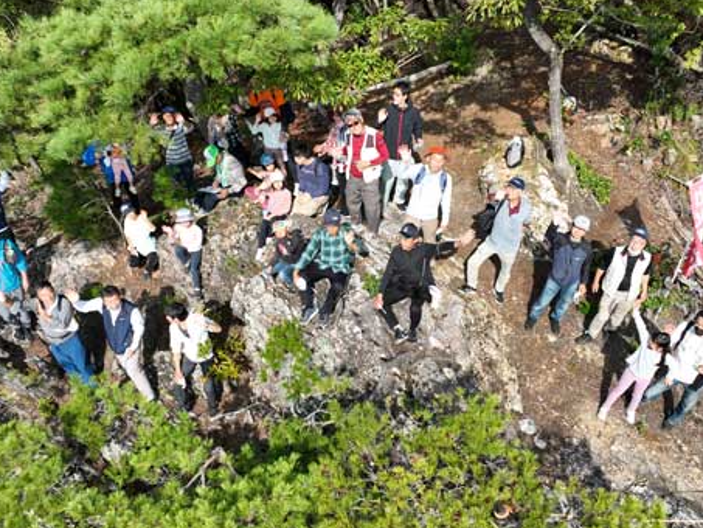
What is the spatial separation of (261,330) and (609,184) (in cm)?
774

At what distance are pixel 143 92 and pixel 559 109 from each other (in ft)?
24.4

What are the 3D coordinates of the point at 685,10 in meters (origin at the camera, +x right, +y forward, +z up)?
(7.07, 11.28, 5.37)

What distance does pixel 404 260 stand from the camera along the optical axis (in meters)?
7.15

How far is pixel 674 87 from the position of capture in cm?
1207

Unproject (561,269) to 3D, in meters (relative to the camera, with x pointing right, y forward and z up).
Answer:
(3.09, 7.85, -0.08)

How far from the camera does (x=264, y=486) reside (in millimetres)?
5422

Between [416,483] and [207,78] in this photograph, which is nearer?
[416,483]

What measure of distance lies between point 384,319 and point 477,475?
3.58 m

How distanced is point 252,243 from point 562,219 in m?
5.91

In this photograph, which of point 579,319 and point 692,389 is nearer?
point 692,389

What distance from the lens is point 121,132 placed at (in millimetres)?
6522

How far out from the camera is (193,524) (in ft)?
16.6

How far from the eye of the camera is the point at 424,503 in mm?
5331

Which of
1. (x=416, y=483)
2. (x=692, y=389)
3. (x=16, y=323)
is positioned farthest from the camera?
(x=16, y=323)

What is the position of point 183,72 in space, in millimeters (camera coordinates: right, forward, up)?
(-2039, 6530, 2333)

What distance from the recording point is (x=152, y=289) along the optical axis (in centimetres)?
1024

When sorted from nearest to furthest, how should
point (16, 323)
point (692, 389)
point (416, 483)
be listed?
point (416, 483) < point (692, 389) < point (16, 323)

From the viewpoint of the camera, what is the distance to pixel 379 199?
29.6 ft

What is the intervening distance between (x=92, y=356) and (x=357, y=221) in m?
5.09

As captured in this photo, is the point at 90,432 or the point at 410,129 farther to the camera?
the point at 410,129

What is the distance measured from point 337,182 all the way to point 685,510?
7471mm

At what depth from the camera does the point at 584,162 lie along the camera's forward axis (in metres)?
11.5
